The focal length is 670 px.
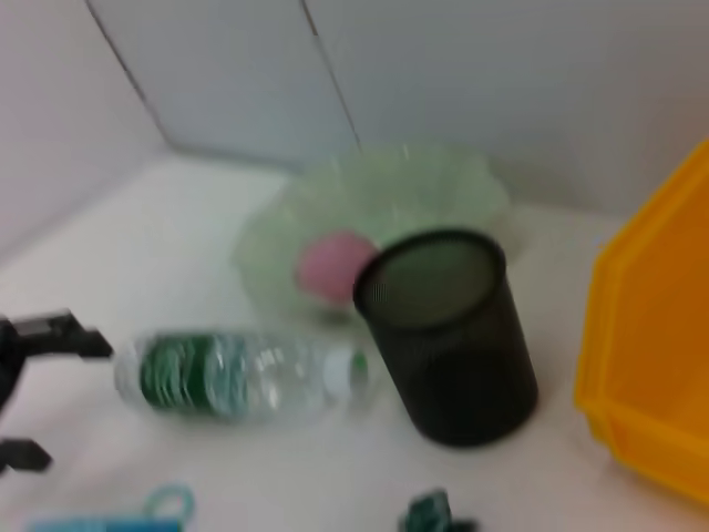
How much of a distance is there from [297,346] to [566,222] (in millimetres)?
234

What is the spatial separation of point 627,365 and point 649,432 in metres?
0.035

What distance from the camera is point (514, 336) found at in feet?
1.158

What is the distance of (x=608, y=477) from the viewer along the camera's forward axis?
0.341 meters

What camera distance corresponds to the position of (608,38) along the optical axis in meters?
0.412

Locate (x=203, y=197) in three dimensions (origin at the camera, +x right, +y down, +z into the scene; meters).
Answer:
(-0.187, -0.082, 0.793)

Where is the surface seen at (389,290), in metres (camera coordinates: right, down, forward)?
(0.015, 0.013, 0.377)

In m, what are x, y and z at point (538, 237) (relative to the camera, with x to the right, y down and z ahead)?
(0.136, -0.023, 0.515)

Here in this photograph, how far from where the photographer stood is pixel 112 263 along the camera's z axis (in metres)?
0.732

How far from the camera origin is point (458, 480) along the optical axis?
0.368 m

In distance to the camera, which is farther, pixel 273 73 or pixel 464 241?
pixel 273 73

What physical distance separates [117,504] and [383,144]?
1.203 ft

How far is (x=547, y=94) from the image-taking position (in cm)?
46.7

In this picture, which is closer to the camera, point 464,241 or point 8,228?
point 464,241

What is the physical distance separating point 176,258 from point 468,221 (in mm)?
326

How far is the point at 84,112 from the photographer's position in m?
0.851

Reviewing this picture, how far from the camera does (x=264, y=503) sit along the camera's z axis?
0.398 meters

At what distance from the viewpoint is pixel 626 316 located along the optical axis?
0.301 meters

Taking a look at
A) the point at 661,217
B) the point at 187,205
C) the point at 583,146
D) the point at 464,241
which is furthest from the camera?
the point at 187,205

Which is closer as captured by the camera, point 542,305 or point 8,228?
point 542,305

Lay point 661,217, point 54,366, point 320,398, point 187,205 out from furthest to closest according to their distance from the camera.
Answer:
1. point 187,205
2. point 54,366
3. point 320,398
4. point 661,217

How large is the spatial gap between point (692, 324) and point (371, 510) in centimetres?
19.7

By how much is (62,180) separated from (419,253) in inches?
24.62
